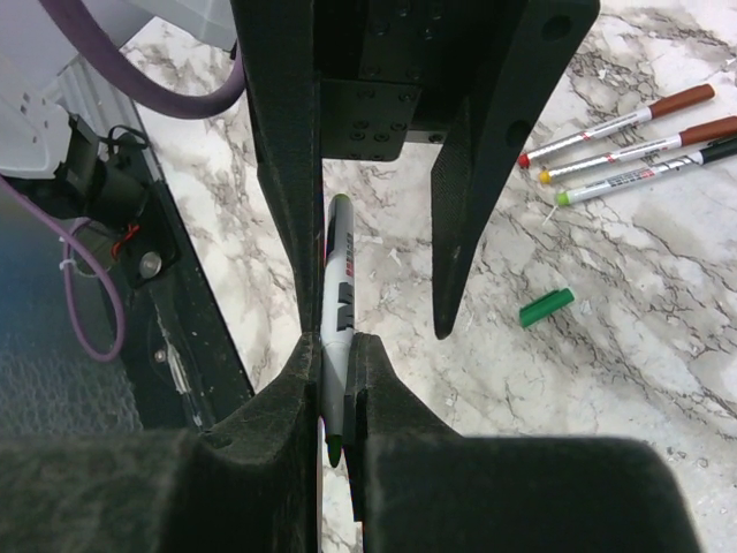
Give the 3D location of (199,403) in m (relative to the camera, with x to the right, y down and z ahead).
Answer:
(-0.160, 0.121, 0.471)

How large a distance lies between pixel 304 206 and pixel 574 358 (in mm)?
275

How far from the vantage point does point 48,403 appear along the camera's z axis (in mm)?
546

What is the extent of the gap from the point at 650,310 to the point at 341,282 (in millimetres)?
281

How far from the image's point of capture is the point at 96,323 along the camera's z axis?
548 millimetres

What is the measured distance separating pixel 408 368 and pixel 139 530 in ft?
1.25

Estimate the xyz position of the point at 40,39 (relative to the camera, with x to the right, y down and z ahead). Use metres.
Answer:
(-0.435, -0.314, 0.655)

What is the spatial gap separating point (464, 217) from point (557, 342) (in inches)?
9.32

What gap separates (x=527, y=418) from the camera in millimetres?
360

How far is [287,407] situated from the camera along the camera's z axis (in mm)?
88

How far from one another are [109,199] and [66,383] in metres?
0.21

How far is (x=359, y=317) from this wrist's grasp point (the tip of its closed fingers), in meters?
0.28

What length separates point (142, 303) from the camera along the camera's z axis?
1.737ft

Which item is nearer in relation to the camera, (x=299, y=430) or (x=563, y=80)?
(x=299, y=430)

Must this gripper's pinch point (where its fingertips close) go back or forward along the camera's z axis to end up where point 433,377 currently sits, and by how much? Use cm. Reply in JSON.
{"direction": "forward", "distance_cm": 24.6}

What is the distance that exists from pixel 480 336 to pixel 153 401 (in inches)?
12.87

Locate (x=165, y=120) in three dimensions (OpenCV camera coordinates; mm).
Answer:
(-243, -186, 593)

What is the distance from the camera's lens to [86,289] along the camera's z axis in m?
0.57

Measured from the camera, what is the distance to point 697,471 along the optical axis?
0.32 metres

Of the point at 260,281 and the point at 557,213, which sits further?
the point at 260,281

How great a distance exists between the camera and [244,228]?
504mm

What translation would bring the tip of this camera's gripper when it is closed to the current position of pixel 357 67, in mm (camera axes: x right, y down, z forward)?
(4, -88, 15)

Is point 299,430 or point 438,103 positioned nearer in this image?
point 299,430

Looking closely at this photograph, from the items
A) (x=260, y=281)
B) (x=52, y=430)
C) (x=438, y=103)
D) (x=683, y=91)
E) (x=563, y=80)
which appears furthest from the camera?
(x=52, y=430)

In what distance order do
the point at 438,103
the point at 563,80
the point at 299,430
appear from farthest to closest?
the point at 563,80 → the point at 438,103 → the point at 299,430

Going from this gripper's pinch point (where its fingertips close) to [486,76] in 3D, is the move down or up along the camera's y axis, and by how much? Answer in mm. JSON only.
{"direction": "up", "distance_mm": 79}

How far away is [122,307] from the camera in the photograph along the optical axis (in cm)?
53.8
